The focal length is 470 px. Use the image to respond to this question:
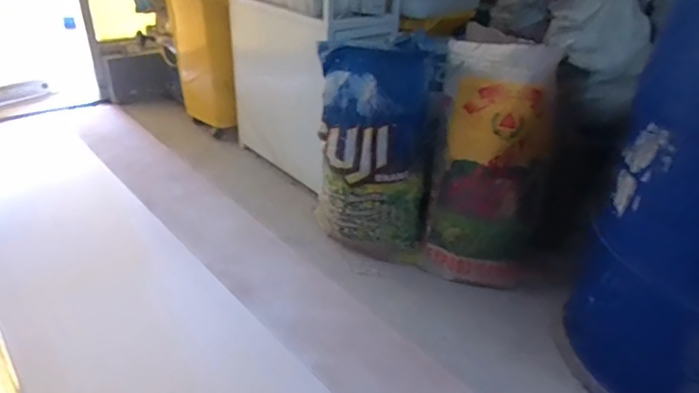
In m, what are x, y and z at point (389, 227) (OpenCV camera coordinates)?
(0.109, 0.084, 1.288)

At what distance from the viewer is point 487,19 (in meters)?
1.57

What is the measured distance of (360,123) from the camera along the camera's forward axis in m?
1.17

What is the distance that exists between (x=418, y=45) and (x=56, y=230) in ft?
3.64

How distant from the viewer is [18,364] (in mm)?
957

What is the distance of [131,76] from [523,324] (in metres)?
1.89

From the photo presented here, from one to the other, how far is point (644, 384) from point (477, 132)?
0.63 metres

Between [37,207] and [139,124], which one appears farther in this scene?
[139,124]

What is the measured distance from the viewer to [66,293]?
113.9 centimetres

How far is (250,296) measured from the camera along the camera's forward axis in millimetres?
1192

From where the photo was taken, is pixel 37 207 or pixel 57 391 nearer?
pixel 57 391

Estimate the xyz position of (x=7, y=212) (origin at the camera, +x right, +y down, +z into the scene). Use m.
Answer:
(-0.981, 0.045, 1.355)

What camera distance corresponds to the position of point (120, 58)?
204.6 centimetres

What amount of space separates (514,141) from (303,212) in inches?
27.53

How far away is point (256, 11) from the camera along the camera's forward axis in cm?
145.7

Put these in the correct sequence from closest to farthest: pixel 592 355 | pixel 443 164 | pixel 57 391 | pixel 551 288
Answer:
1. pixel 57 391
2. pixel 592 355
3. pixel 551 288
4. pixel 443 164

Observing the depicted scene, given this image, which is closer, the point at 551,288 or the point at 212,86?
the point at 551,288

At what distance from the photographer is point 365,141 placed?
1165 mm

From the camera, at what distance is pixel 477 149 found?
116.1 centimetres

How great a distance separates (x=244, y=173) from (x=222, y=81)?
0.36 m

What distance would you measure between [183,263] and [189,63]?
3.056 feet

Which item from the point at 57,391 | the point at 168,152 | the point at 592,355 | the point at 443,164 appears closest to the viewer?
the point at 57,391

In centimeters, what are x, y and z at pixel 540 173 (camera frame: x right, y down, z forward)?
(45.1, -5.5, 111.6)
